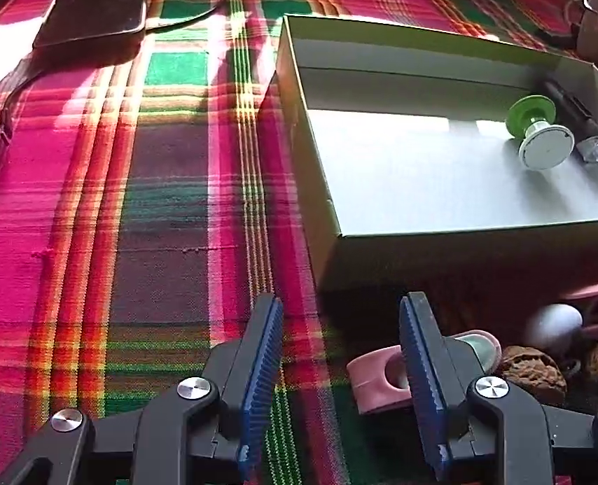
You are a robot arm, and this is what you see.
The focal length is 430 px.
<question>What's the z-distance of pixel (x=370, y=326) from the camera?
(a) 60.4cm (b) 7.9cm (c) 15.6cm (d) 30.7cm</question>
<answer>c</answer>
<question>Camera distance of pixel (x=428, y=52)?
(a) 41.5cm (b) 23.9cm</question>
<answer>b</answer>
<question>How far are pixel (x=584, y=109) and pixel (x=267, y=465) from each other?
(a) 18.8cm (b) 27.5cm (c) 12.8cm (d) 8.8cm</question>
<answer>b</answer>
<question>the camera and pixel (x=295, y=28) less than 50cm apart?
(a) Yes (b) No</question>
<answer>a</answer>
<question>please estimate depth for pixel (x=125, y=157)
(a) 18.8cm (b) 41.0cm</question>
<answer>a</answer>
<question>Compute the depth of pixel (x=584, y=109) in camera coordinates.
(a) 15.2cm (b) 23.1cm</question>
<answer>b</answer>
